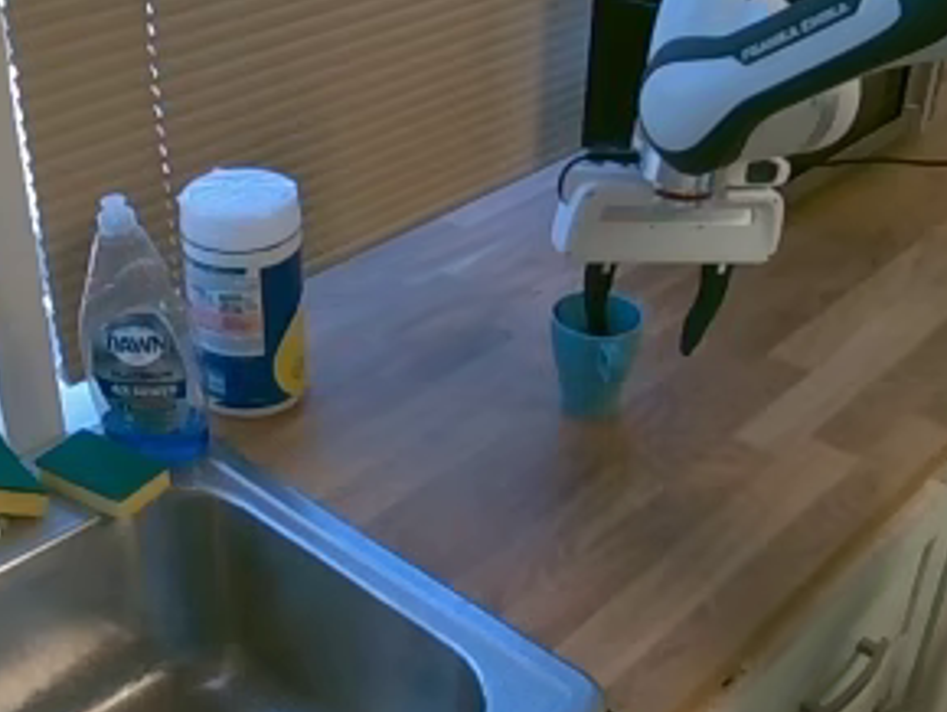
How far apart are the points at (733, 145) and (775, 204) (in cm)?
21.4
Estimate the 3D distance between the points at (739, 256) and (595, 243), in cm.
13.3
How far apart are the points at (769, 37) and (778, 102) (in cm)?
4.3
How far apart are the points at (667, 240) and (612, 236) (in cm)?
5.0
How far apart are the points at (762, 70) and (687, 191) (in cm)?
22.0
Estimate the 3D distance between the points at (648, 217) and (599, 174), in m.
0.058
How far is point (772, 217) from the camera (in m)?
1.123
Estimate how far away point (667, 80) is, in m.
0.932
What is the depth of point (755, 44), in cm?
87.8
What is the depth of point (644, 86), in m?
0.951
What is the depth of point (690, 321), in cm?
118.8
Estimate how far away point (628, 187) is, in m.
1.094
